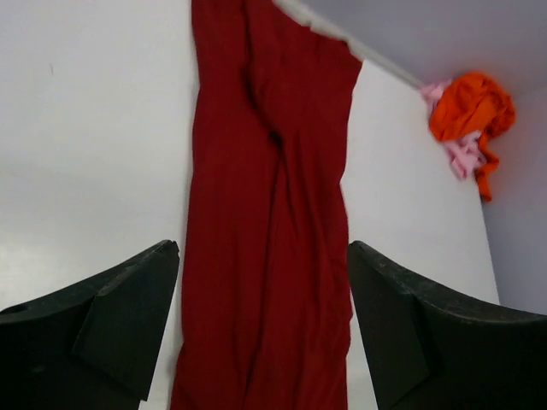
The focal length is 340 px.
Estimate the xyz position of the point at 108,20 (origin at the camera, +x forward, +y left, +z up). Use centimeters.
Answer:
(34.2, 17.3, 19.5)

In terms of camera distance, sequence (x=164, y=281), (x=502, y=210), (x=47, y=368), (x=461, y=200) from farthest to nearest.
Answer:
(x=502, y=210) → (x=461, y=200) → (x=164, y=281) → (x=47, y=368)

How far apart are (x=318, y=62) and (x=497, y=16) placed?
0.338m

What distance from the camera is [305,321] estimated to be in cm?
38.4

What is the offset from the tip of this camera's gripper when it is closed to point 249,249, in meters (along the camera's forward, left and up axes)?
(0.216, 0.023, -0.027)

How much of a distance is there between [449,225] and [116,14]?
633 millimetres

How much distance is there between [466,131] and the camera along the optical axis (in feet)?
2.284

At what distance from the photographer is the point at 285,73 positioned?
0.459 m

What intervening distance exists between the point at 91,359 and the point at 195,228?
258 mm

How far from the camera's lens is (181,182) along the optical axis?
0.345 meters

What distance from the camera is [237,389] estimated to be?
1.053 ft

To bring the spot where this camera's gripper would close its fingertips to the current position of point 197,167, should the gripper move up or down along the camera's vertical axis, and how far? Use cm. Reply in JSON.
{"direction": "up", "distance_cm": 6.1}

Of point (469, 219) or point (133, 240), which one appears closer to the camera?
point (133, 240)

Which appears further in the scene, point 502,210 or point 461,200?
point 502,210

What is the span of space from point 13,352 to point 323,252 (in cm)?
37.6

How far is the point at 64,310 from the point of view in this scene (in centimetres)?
7.4

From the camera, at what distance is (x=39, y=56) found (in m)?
0.296

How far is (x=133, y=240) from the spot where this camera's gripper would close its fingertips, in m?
0.199

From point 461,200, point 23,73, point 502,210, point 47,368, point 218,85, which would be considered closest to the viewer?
point 47,368

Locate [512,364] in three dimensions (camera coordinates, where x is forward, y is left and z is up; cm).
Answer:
(5.2, -3.7, -2.4)

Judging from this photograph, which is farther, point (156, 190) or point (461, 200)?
point (461, 200)

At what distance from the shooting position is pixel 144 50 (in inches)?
14.09

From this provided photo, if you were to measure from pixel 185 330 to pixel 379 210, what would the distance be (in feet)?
1.139

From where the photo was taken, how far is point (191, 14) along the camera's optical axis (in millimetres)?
406

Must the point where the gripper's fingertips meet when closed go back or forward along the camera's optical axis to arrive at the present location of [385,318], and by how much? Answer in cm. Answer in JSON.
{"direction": "back", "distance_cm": 4.9}

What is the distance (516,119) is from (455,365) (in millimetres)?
922

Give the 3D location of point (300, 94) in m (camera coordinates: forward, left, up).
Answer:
(0.471, -0.035, 0.163)
